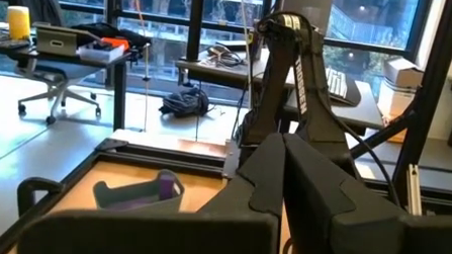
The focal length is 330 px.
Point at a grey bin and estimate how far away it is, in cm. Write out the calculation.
Location: (154, 195)
Edge pixels: (93, 191), (183, 191)
Apparent size = 183 - 93 = 90 px
Real size ≈ 16.2 cm
Depth = focal length · real size / apparent size = 330 · 16.2 / 90 = 59.4 cm
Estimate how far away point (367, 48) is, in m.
3.493
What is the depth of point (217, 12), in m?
3.351
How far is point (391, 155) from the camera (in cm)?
279.2
